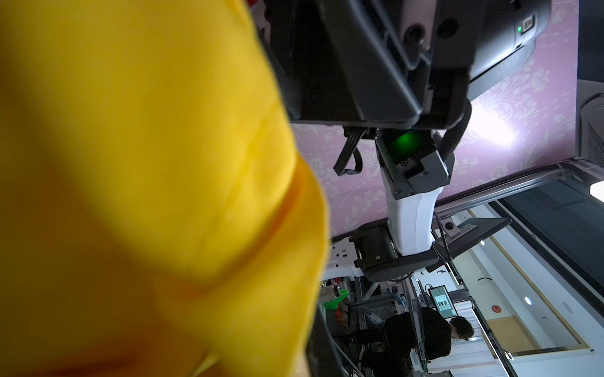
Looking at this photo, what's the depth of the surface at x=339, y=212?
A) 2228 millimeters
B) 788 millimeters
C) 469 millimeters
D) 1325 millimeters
B) 788 millimeters
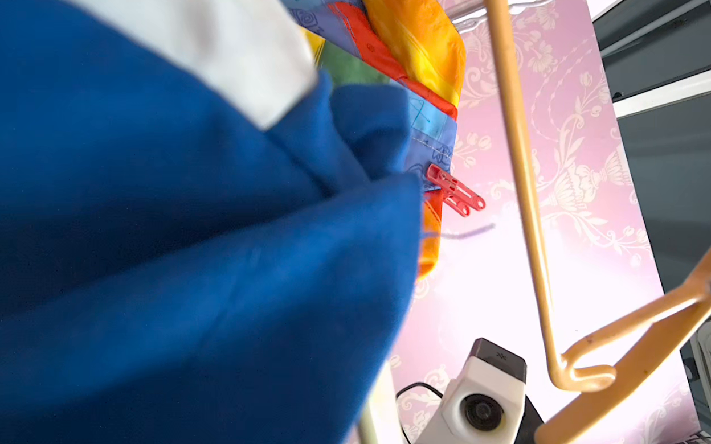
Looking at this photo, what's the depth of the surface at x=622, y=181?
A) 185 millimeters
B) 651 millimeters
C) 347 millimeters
B) 651 millimeters
